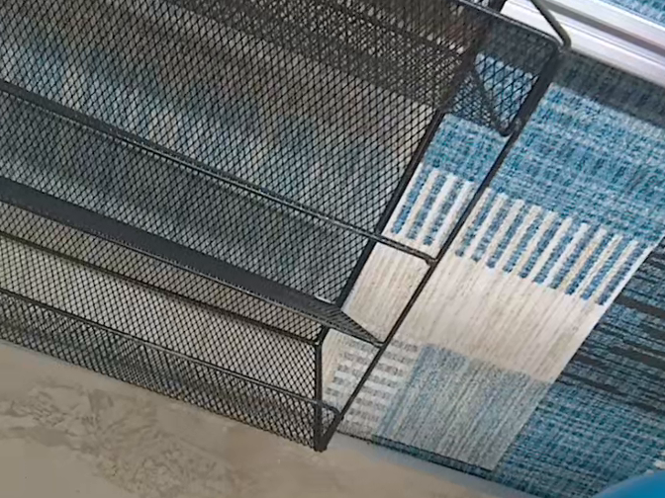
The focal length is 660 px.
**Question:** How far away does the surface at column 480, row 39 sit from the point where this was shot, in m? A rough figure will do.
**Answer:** Close to 0.46 metres.

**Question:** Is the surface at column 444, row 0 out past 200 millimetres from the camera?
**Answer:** Yes

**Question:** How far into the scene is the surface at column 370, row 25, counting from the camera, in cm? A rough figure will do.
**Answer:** Close to 46 centimetres.

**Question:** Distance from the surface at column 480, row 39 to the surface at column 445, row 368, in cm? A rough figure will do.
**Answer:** That's roughly 30 centimetres.

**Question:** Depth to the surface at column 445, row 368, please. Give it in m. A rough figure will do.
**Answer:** Estimated at 0.65 metres.

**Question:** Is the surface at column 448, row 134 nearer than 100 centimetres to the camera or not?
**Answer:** Yes

